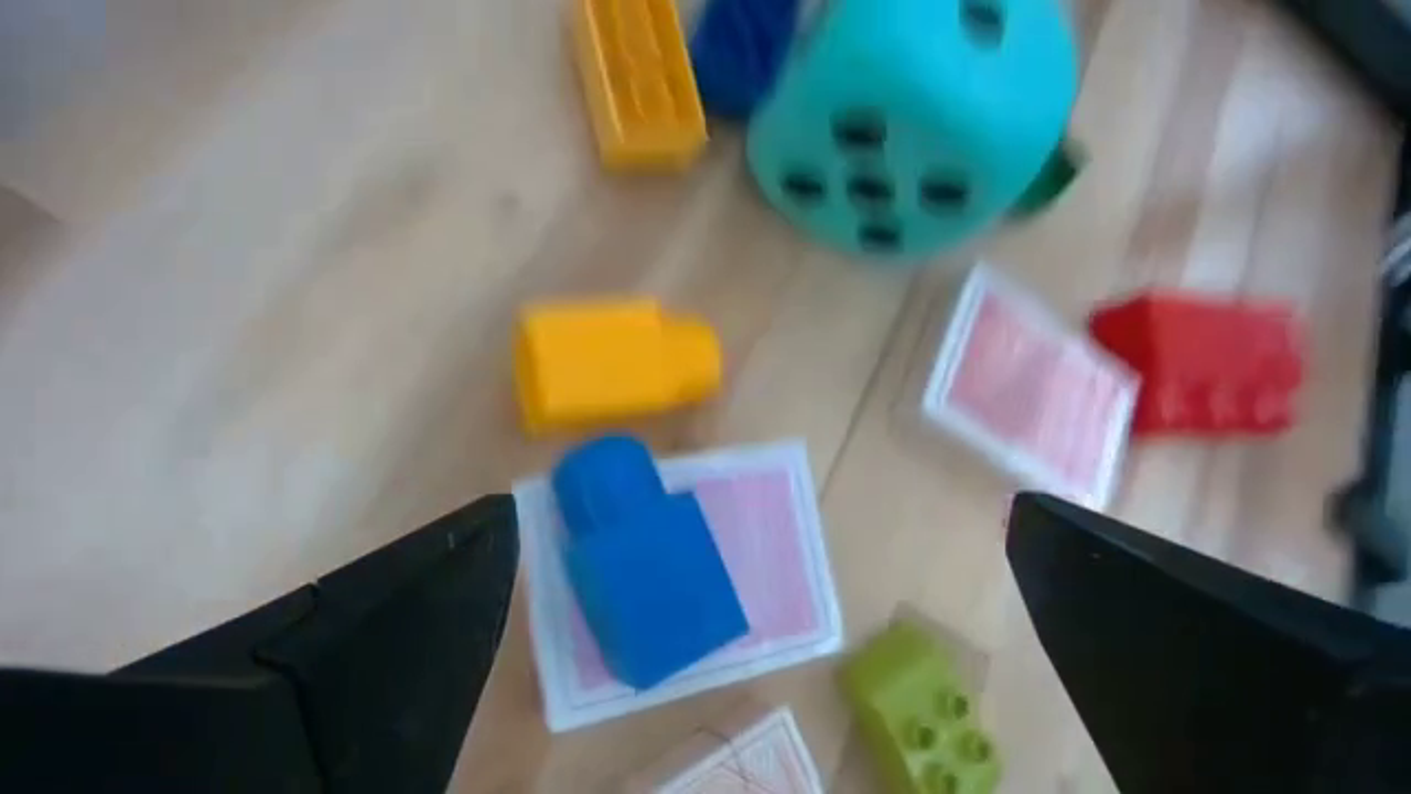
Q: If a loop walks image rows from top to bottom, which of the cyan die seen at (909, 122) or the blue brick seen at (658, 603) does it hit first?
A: the cyan die
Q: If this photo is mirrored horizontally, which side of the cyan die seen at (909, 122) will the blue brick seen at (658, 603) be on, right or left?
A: right
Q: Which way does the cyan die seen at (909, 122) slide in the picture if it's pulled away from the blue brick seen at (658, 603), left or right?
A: right
